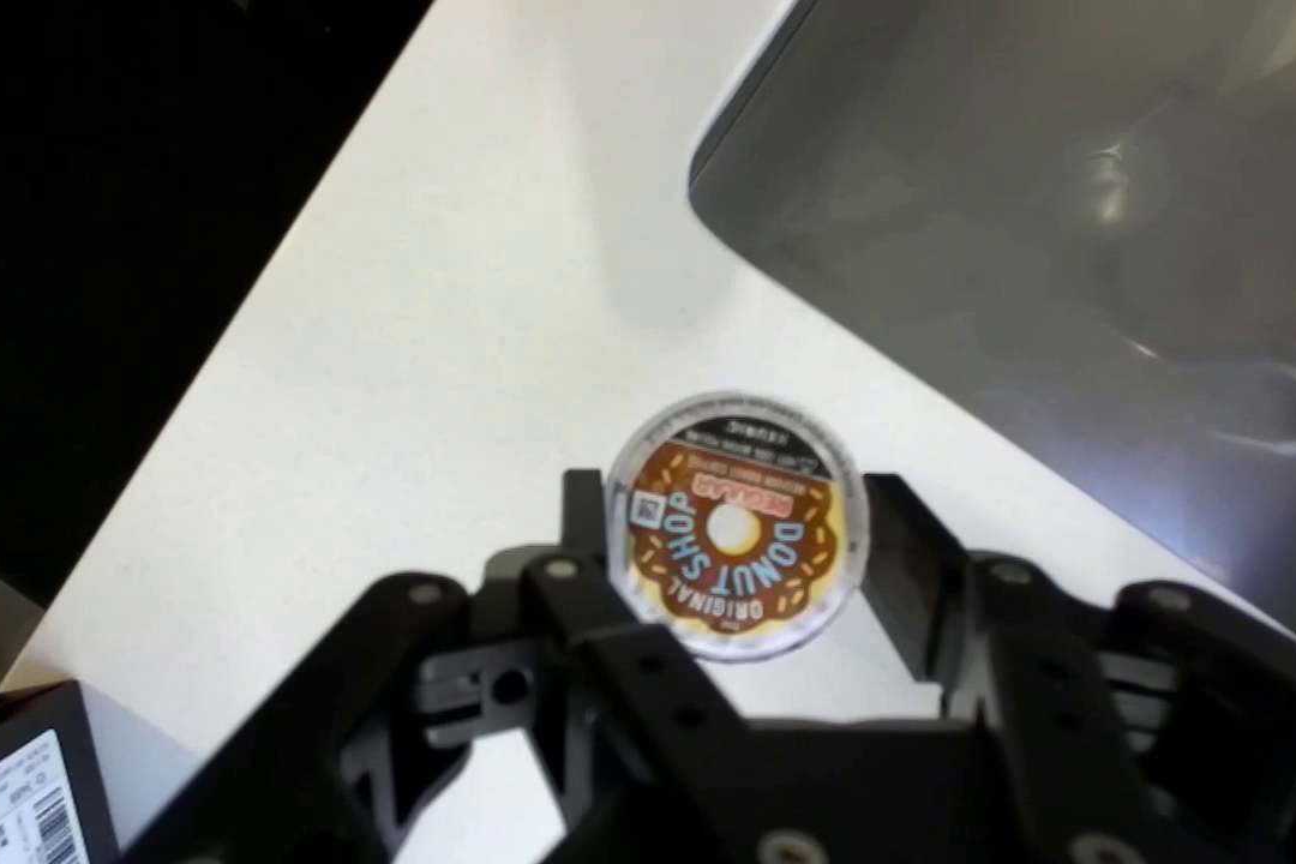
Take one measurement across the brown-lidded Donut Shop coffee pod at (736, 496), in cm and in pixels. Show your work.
Physical size: about 4.8 cm
Opposite edges: (731, 393), (744, 660)
Size in pixels = sqrt((744 - 731)^2 + (660 - 393)^2) = 267 px
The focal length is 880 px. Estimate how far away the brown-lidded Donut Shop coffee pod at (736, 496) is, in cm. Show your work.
Distance from the camera = focal length * physical size / size in pixels = 880 * 4.8 / 267 = 15.8 cm
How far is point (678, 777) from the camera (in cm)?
7.7
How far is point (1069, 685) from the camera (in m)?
0.09
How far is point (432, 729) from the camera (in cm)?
11.6
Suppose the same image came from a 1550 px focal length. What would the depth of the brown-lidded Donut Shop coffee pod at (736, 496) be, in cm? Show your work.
Distance from the camera = focal length * physical size / size in pixels = 1550 * 4.8 / 267 = 27.9 cm
